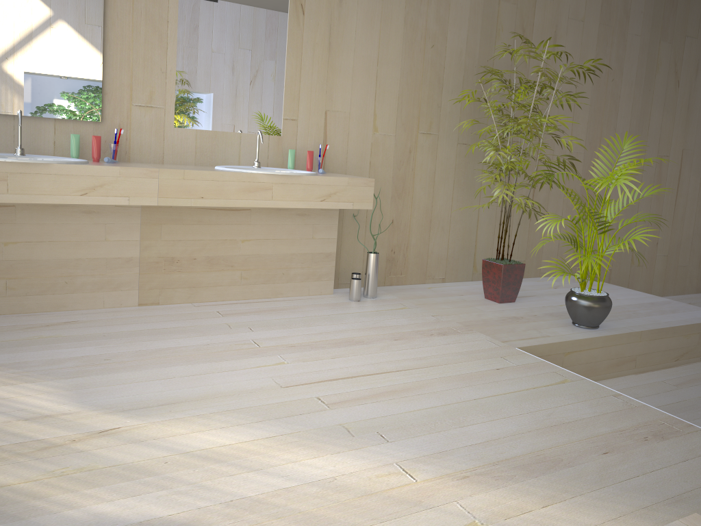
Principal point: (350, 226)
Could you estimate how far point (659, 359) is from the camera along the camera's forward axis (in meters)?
3.68

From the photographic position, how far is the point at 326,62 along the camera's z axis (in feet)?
12.4

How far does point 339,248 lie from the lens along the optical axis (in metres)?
4.04

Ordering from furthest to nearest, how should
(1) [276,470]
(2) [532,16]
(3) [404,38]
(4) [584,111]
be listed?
1. (4) [584,111]
2. (2) [532,16]
3. (3) [404,38]
4. (1) [276,470]

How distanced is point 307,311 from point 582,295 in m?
1.57

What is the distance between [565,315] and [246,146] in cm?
223

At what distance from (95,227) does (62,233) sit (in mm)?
158

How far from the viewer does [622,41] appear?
5111mm

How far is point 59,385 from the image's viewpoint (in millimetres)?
2202

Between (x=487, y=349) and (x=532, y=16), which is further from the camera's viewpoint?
(x=532, y=16)

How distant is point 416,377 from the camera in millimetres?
2541

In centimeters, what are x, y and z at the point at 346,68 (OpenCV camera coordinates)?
(-3, -101, 387)

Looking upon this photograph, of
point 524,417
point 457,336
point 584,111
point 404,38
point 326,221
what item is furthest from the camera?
point 584,111

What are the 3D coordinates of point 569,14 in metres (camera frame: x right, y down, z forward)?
(1.72, -1.67, 4.76)

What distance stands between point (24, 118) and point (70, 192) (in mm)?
641

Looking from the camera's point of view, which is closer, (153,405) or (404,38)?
(153,405)

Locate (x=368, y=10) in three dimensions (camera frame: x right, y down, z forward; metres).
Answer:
(0.12, -1.39, 3.89)

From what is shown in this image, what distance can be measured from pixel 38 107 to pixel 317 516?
2490 mm

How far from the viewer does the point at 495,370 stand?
106 inches

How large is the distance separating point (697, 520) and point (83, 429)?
1.71m

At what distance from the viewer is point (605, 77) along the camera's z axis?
5070mm

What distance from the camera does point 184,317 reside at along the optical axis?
125 inches

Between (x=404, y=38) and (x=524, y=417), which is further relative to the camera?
(x=404, y=38)
